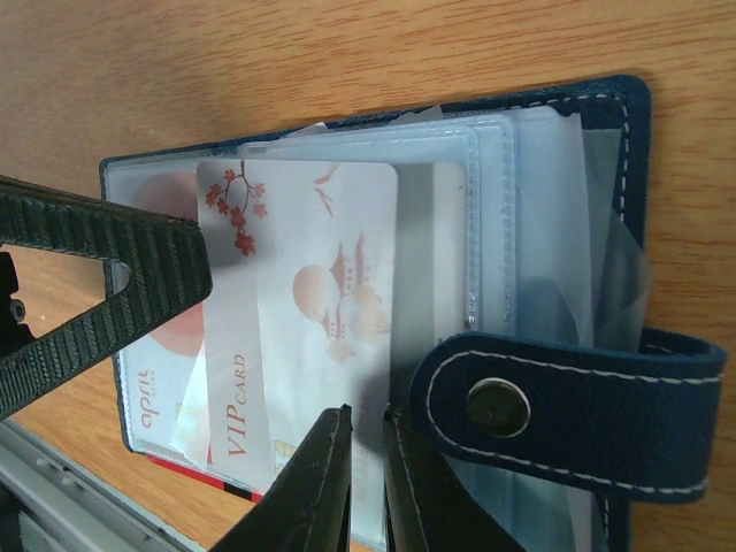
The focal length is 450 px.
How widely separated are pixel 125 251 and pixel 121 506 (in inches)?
7.78

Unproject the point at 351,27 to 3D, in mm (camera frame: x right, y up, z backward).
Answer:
(-3, 54, -98)

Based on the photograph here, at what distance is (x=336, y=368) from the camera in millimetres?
100

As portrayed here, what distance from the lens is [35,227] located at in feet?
0.27

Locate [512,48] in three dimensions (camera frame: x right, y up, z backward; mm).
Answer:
(27, 41, -81)

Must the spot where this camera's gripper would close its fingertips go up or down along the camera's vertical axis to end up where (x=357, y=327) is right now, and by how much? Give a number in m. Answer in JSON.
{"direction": "up", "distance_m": 0.022}

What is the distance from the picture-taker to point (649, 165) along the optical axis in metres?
0.07

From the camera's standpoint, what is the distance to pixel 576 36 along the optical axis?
0.08m

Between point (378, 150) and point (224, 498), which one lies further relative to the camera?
point (224, 498)

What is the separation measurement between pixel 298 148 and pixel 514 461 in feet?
0.24

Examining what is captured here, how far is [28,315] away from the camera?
8.28 inches

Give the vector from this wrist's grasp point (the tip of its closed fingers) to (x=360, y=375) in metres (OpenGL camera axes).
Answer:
(-0.002, 0.012, -0.001)

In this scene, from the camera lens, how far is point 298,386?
0.347 ft

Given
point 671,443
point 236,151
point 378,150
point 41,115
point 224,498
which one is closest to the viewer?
point 671,443

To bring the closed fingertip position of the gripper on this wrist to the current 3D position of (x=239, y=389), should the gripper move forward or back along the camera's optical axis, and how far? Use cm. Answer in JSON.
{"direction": "forward", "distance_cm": 2.0}

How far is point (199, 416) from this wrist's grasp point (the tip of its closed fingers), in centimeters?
5.9

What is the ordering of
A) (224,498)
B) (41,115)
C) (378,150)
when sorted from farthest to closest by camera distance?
(41,115) → (224,498) → (378,150)

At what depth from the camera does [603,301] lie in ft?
0.24

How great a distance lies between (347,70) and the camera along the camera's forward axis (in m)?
0.10

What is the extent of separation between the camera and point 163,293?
9.2cm

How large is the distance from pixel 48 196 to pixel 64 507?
0.22 metres

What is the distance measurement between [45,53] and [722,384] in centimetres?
22.6

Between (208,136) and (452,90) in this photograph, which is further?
(208,136)

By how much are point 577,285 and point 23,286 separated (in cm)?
23.6

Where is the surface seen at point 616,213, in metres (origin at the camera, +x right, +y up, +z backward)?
(0.040, 0.009, -0.071)

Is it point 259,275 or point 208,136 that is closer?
point 259,275

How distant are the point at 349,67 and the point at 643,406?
85mm
